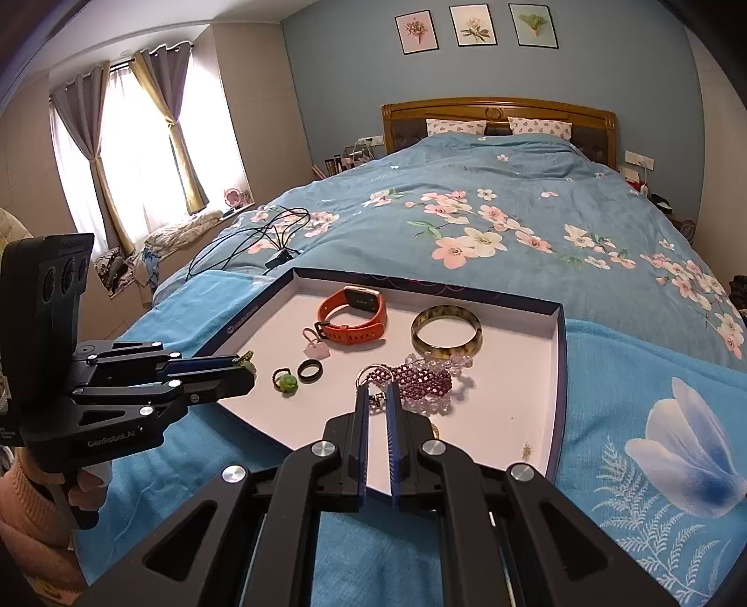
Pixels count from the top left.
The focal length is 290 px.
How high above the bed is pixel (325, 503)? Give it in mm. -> 97 millimetres.
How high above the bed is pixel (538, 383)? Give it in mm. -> 0 millimetres.
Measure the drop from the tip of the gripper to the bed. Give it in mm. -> 65 millimetres.
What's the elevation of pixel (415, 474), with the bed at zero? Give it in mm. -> 93 millimetres.
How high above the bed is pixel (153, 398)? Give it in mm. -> 98 millimetres.
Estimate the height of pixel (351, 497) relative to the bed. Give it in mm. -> 98 millimetres.
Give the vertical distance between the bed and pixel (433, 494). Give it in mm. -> 95 millimetres.
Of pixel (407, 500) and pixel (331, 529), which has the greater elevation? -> Pixel (407, 500).
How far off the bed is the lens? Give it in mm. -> 174 millimetres.
